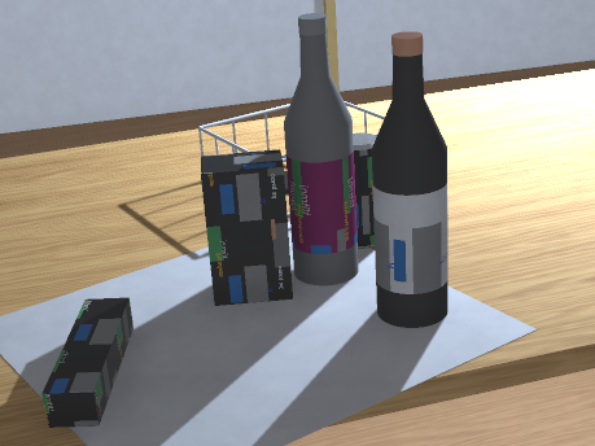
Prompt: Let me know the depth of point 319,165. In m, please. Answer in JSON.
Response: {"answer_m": 1.167}

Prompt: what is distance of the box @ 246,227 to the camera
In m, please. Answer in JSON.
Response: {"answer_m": 1.160}

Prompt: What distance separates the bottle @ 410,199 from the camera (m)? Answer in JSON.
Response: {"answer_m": 1.063}

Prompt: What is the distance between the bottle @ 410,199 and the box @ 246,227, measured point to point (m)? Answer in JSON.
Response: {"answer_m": 0.195}

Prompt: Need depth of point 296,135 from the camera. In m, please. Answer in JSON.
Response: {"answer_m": 1.163}

